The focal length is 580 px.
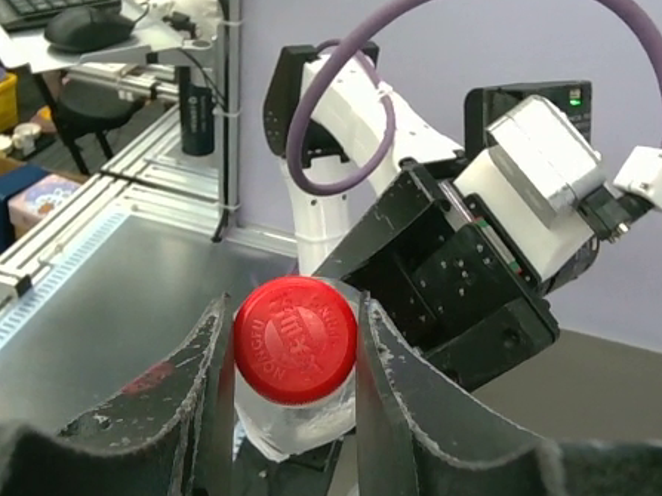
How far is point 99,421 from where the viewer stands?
0.08 metres

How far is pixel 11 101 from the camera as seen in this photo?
2.68 metres

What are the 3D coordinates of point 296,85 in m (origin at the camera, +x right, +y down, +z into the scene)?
(-0.029, -0.140, 0.496)

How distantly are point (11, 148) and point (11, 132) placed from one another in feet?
0.61

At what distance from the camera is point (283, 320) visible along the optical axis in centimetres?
13.5

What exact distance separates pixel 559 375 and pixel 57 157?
2.48 m

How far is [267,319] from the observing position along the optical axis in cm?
13.4

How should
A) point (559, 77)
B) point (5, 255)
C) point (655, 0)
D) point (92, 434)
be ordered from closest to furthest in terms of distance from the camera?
point (92, 434) → point (655, 0) → point (559, 77) → point (5, 255)

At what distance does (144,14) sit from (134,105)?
2.956 ft

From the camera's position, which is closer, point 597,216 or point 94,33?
point 597,216

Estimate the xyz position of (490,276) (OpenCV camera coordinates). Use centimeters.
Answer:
(6.8, 1.2, 24.8)

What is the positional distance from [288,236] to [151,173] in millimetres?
335

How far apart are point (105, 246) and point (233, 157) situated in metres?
0.26

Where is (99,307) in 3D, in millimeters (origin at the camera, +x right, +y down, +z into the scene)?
(-339, 87, 843)

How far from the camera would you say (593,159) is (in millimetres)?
206

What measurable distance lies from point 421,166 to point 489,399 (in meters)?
0.60

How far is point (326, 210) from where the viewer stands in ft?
1.99

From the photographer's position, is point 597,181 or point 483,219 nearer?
point 597,181

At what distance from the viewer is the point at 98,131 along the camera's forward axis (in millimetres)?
1730

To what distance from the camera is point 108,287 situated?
875 millimetres

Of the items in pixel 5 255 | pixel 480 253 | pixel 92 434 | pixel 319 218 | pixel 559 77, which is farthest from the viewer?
pixel 5 255

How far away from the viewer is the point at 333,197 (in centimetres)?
60.9

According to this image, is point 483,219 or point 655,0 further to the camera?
point 655,0
